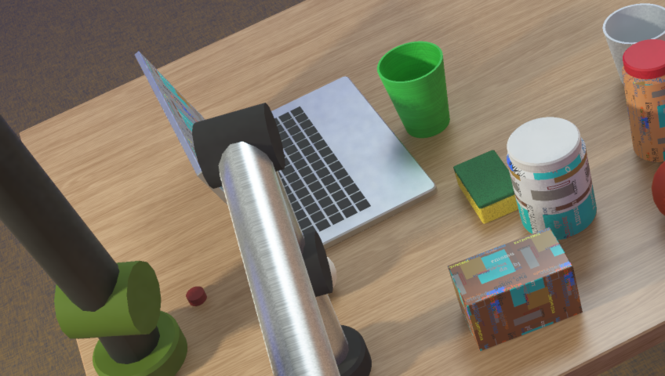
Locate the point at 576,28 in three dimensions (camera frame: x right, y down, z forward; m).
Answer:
(0.346, -0.226, 1.616)

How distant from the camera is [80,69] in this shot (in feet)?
10.648

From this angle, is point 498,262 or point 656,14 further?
point 656,14

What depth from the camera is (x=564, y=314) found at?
123.1 centimetres

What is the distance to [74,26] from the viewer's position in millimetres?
3445

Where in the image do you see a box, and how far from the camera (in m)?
(516, 288), 1.190 m

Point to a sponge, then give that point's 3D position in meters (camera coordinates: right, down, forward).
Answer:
(487, 186), at (0.187, -0.002, 1.380)

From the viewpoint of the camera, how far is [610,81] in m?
1.509

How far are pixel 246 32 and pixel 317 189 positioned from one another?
46.0cm

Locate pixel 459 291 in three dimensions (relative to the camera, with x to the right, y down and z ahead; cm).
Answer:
(13.5, 11.0, 120.8)

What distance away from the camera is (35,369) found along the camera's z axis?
2.386 meters

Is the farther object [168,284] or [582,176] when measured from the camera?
[168,284]

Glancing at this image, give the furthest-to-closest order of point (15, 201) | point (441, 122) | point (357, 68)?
1. point (357, 68)
2. point (441, 122)
3. point (15, 201)

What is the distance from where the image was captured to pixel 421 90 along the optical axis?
1467mm

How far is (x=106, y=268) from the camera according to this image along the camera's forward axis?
123.6cm

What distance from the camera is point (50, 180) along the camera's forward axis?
1.156m

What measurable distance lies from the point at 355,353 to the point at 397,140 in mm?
381

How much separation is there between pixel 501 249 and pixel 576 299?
96mm

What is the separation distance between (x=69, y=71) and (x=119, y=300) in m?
2.119
